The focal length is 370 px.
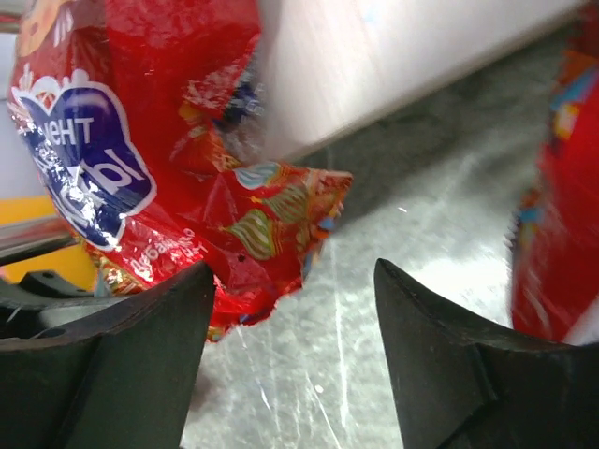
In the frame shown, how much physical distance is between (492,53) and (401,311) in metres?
0.076

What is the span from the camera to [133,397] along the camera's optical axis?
0.080 meters

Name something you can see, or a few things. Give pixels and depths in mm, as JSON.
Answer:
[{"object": "bag", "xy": [160, 141], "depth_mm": 136}]

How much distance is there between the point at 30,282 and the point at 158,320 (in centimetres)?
23.1

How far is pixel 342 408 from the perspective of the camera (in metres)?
0.278

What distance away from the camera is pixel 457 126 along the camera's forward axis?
0.555 feet

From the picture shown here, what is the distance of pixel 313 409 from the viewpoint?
0.303 meters

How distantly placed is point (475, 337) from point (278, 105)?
0.118 metres

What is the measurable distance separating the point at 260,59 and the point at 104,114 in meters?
0.066

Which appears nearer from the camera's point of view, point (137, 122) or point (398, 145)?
point (137, 122)

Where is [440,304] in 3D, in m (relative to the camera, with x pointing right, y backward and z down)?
(0.035, -0.096, 0.021)

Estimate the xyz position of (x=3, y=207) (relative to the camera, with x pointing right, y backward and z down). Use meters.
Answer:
(-0.439, -0.525, -0.022)

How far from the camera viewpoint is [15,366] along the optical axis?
1.91 inches

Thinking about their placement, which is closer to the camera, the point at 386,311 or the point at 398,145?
the point at 386,311

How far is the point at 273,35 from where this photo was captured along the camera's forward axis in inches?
5.75

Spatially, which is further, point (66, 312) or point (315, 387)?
point (315, 387)

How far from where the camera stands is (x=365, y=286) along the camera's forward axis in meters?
0.231

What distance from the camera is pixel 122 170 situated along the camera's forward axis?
0.135 metres
